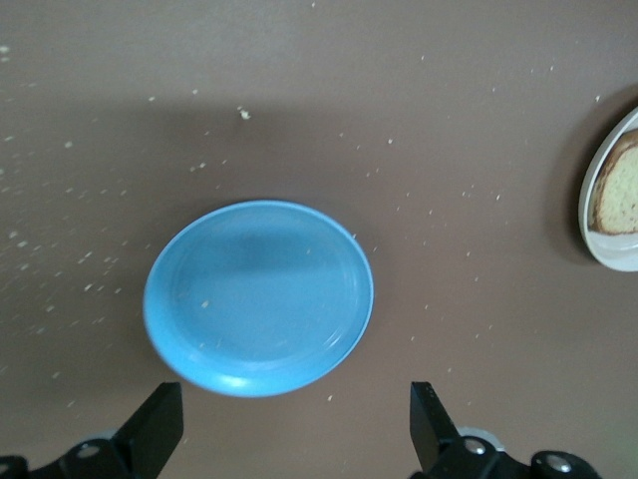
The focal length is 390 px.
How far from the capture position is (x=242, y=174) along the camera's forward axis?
1.031ft

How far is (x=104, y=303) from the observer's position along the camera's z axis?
13.08 inches

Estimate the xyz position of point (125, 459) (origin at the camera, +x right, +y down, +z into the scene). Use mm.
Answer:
(-56, 62, 109)

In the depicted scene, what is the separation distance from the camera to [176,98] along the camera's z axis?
0.282 m

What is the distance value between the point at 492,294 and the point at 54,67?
1.451ft

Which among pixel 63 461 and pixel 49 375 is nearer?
pixel 63 461

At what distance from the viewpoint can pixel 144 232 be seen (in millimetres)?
315

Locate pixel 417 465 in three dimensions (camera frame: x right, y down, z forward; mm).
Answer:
(128, 300, 518)

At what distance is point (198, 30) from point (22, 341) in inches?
11.66

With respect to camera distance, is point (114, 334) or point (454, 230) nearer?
point (114, 334)

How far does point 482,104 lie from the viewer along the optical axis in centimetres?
33.5

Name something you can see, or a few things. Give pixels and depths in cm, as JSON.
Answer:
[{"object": "blue plate", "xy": [259, 297], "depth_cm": 35.3}, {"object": "bread", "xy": [618, 190], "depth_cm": 39.7}]

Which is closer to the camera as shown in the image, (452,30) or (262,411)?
(452,30)

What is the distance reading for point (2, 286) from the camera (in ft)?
1.009

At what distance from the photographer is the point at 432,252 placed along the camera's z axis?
38.6cm

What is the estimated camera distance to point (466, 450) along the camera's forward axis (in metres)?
0.102

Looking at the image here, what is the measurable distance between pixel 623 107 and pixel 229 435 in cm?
52.2

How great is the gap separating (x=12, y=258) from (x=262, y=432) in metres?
0.298
